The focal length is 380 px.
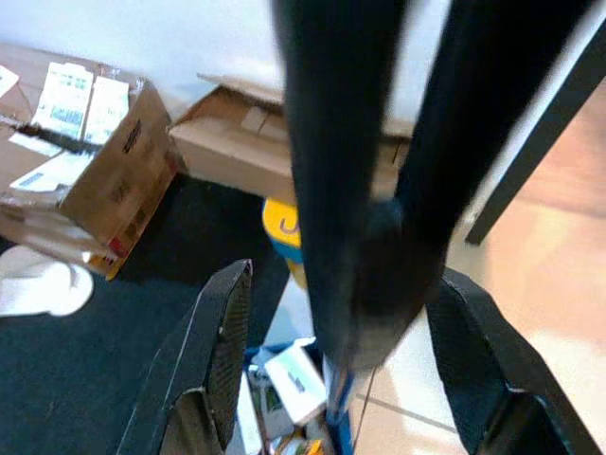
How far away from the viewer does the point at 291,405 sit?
2.074 ft

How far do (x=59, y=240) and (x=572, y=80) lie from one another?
899mm

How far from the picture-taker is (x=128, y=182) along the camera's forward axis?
0.75 metres

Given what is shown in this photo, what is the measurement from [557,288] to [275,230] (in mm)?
617

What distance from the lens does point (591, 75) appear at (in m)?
0.44

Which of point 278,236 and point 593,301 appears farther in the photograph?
point 593,301

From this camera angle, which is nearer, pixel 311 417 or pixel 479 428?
pixel 479 428

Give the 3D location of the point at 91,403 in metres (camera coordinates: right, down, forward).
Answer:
(-0.416, 0.351, 0.756)

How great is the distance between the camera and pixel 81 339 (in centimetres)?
81.9

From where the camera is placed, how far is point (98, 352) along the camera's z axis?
0.80 meters

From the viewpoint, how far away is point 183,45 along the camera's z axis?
62.7cm

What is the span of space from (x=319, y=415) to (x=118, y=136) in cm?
61.5

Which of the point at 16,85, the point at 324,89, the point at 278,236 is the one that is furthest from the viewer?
the point at 16,85

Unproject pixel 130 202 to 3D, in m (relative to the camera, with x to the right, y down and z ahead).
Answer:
(-0.347, -0.046, 0.774)

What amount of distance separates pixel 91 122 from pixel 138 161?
0.12 metres

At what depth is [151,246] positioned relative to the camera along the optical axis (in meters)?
0.91

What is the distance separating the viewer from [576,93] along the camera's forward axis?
462mm

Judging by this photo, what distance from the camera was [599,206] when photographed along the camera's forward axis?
0.86 metres

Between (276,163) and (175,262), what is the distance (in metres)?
0.45

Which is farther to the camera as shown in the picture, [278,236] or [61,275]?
[61,275]

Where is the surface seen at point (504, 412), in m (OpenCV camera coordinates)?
(0.036, 0.033, 0.068)

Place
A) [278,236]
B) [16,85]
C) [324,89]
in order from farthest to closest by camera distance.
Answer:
[16,85] > [278,236] > [324,89]

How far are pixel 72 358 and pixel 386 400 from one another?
649 mm
